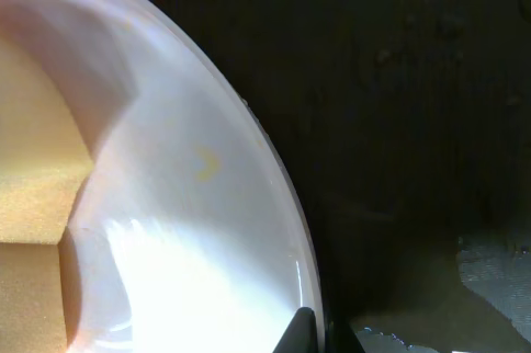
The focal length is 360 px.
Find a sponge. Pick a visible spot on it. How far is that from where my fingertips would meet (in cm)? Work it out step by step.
Where the fingertips would meet: at (318, 326), depth ≈ 9.5 cm
Sponge: at (31, 159), depth ≈ 10.5 cm
Ahead = object depth − fingertip depth = 10.5 − 9.5 = 1.0 cm
Right of the fingertips ≈ -8.5 cm
Down from the fingertips ≈ -4.6 cm
Total distance = √(ahead² + right² + down²) = √(1.0² + (-8.5)² + (-4.6)²) = 9.7 cm
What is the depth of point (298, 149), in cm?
9.2
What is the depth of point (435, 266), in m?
0.089
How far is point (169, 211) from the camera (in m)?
0.109
